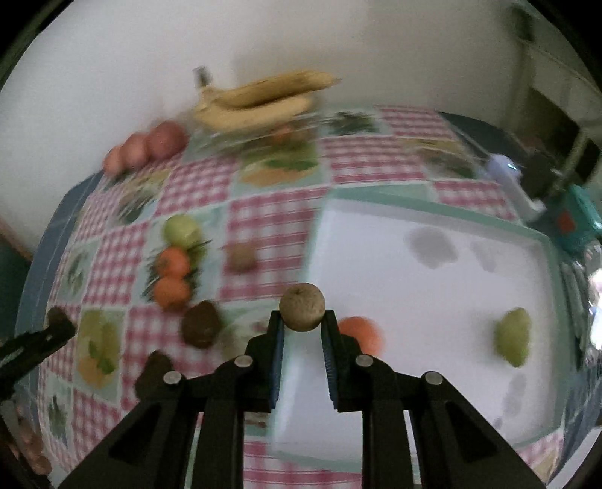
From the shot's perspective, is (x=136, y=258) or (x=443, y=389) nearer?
(x=443, y=389)

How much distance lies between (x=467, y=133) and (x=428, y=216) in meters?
0.303

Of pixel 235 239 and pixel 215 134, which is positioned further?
pixel 215 134

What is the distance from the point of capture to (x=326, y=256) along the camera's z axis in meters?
0.212

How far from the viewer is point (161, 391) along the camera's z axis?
6.1 cm

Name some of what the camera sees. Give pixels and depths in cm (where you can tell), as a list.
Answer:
- green fruit (514,337)
- white tray (433,301): 17.8 cm
- small brown kiwi (302,307): 11.2 cm
- green apple (181,230): 21.5 cm

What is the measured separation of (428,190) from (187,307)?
0.968ft

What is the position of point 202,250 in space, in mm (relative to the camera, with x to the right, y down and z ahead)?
(-106, -9, 239)

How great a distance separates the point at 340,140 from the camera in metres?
0.311

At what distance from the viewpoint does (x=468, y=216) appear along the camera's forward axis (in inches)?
7.50

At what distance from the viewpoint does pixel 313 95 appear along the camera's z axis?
284 mm

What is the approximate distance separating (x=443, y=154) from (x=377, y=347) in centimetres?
30.4

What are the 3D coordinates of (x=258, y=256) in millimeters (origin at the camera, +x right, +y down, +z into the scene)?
(-41, -1, 226)

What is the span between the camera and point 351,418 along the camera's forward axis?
0.141 metres

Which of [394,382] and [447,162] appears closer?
[394,382]

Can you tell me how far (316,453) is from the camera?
5.06 inches

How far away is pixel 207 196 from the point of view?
27.2 centimetres

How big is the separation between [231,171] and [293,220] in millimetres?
131
